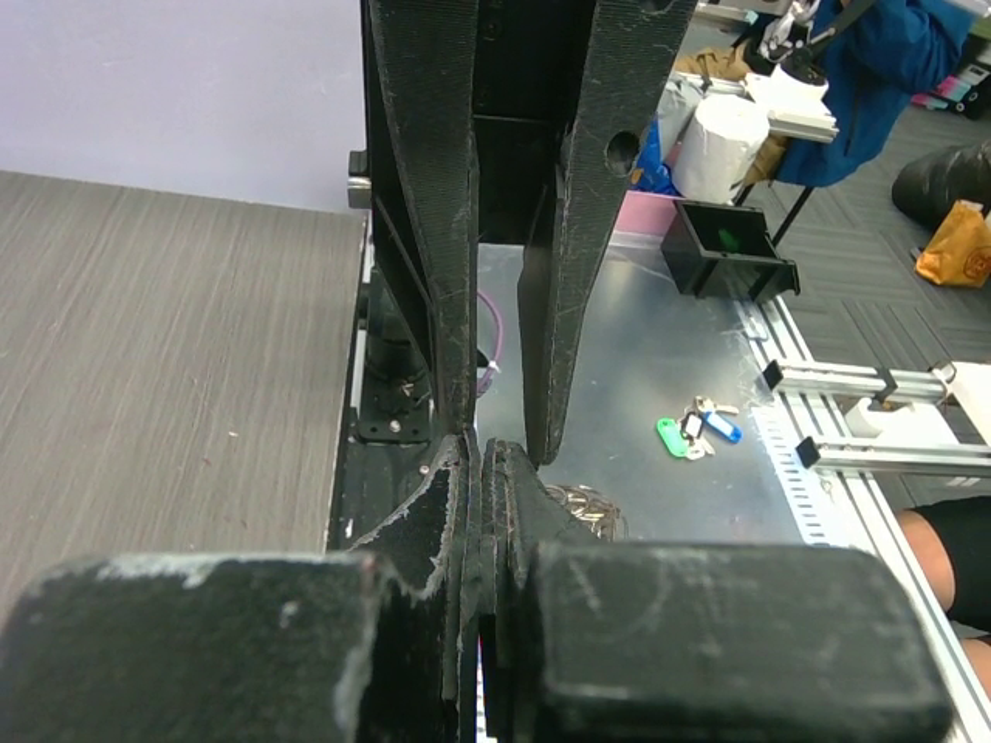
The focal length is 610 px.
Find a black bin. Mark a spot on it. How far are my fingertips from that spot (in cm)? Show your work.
Where the fingertips would meet: at (482, 449), depth: about 14.9 cm
Black bin: at (706, 231), depth: about 86.9 cm
Forward = object depth - fingertip depth = 86.9 - 14.9 = 72.0 cm
Right of the fingertips: about 30.5 cm
Down from the fingertips: about -22.4 cm
Distance = sqrt(forward^2 + right^2 + down^2) = sqrt(72.0^2 + 30.5^2 + (-22.4)^2) = 81.3 cm
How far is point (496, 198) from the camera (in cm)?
17.9
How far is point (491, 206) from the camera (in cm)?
18.2
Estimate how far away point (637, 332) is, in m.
0.765
